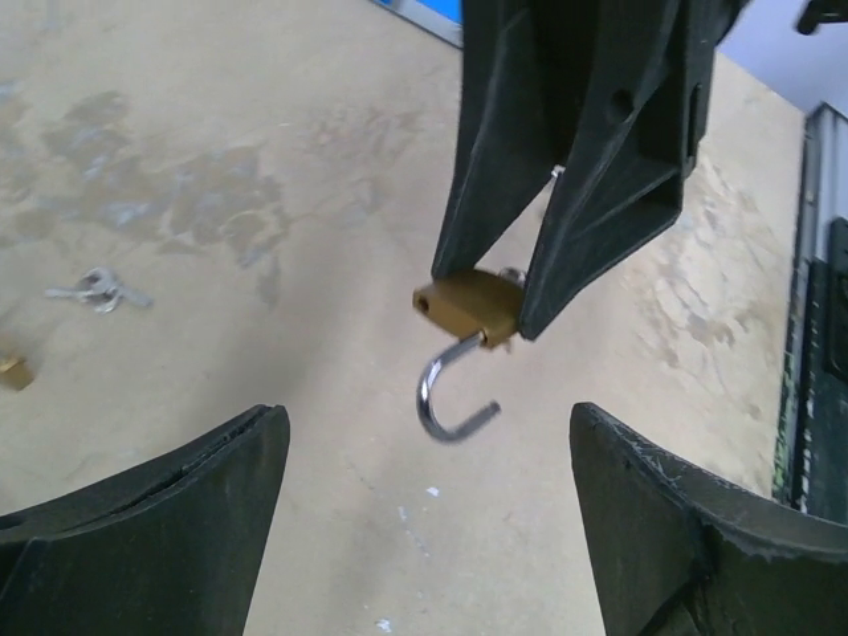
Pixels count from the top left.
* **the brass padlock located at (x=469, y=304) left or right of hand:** right
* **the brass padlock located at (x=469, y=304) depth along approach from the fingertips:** 2.3 in
